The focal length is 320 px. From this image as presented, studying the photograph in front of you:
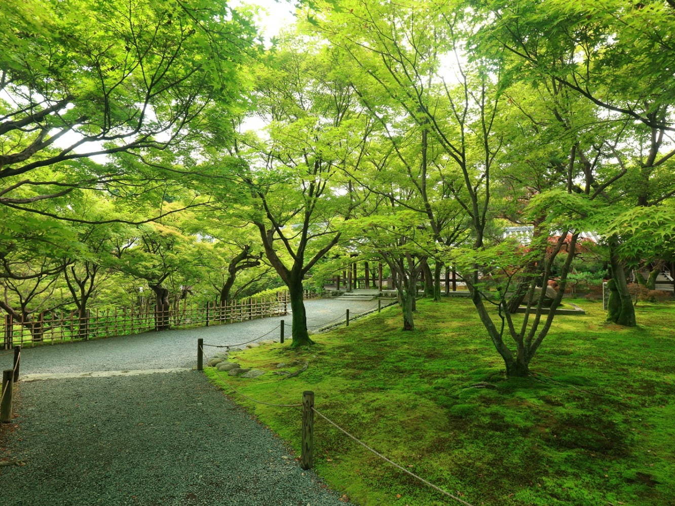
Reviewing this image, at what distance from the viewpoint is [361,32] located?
6.26 metres

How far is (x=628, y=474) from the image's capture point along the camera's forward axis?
3.96m

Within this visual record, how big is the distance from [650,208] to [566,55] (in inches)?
166

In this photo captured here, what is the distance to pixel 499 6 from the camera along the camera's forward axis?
4.76 m

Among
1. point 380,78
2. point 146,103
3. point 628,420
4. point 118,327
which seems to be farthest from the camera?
point 118,327

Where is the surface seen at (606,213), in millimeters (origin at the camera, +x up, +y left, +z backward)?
(494, -3363, -4234)

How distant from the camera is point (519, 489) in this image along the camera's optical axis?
3.73 meters

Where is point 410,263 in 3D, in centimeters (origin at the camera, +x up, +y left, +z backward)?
(-43, -303, -1386)

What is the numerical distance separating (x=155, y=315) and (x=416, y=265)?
13435mm

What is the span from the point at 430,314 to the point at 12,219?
16173mm

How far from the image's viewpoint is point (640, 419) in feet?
17.4

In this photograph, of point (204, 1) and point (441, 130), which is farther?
point (441, 130)

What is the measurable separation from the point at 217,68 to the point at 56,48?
224cm

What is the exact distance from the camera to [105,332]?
15.0m

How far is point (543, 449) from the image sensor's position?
4.51 metres

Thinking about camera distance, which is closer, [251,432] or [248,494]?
[248,494]

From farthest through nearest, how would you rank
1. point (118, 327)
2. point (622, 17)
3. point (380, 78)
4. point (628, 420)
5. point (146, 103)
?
point (118, 327) → point (380, 78) → point (628, 420) → point (146, 103) → point (622, 17)

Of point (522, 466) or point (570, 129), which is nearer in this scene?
point (522, 466)

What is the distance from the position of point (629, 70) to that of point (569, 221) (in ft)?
8.96

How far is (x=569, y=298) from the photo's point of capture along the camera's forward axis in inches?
834

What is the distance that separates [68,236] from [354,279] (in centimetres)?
3168

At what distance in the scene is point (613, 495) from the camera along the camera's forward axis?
11.8ft

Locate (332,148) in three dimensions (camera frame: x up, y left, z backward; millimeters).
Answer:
(2971, 161, -9261)
